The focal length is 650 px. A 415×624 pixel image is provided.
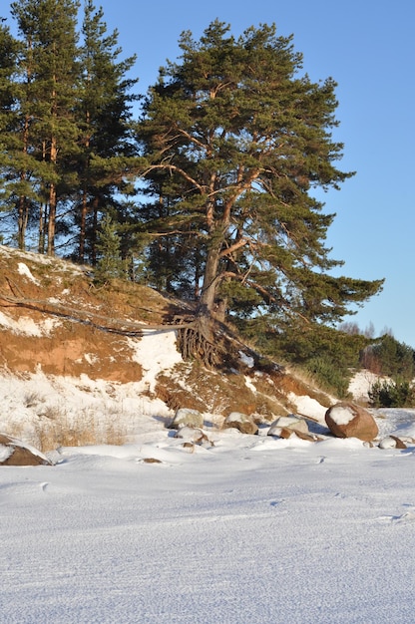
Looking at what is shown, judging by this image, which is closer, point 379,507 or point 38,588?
point 38,588

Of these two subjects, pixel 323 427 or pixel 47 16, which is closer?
pixel 323 427

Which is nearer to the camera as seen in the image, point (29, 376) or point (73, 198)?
point (29, 376)

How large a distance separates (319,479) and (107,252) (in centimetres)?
1452

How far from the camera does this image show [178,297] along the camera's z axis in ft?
79.6

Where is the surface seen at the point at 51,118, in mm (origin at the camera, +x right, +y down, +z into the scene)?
(-5461, -6787, 22641)

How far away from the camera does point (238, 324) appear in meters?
24.8

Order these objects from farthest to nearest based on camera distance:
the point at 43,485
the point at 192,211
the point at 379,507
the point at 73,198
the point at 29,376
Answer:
the point at 73,198
the point at 192,211
the point at 29,376
the point at 43,485
the point at 379,507

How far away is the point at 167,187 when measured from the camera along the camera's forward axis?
2036cm

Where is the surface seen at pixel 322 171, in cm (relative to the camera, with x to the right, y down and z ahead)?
(386, -469, 2167)

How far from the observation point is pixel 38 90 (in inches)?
898

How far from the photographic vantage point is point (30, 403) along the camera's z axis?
1633 centimetres

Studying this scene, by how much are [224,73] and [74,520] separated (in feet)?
61.1

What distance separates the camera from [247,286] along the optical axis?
19.7 m

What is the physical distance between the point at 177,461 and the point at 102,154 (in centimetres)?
1868

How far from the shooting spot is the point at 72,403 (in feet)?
56.6

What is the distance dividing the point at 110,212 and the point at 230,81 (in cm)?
629

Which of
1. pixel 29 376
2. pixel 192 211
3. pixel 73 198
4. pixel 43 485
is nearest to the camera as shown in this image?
pixel 43 485

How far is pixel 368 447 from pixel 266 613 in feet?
34.3

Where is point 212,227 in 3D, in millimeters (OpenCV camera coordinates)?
(174, -2676, 20547)

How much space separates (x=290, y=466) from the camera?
29.2 ft

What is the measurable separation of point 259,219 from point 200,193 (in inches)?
109

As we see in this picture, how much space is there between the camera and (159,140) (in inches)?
807
